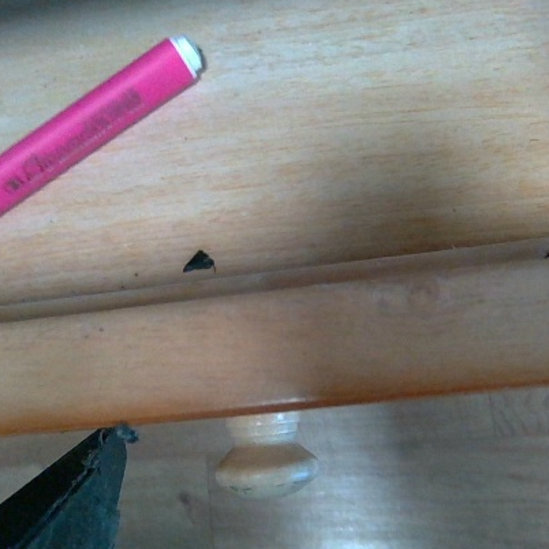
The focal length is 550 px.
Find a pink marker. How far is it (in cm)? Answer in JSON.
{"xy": [38, 153], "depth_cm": 18.5}
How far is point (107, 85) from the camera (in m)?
0.19
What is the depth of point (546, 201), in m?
0.17
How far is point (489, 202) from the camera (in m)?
0.17
